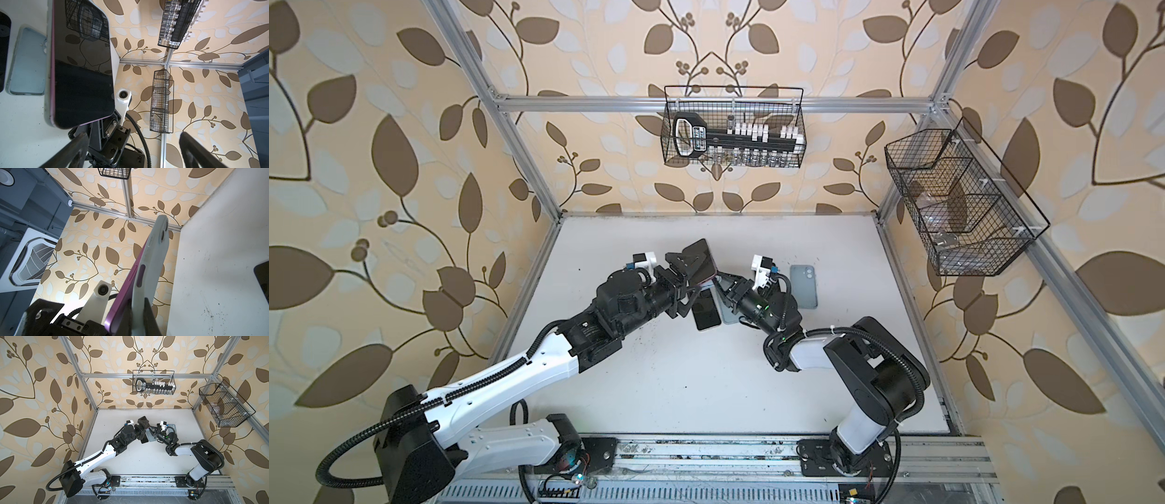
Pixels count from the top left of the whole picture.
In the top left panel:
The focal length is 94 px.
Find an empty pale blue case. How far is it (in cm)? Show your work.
Pixel: (27, 62)
Edges: (25, 94), (31, 29)
Size in the image = √((31 − 25)² + (94 − 29)²) = 65 px
Real size ≈ 15.1 cm
Distance from the camera = focal length × real size / size in the image = 94 × 15.1 / 65 = 21.8 cm
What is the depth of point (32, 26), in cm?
23.0
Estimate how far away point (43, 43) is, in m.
0.253
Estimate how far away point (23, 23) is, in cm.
21.5
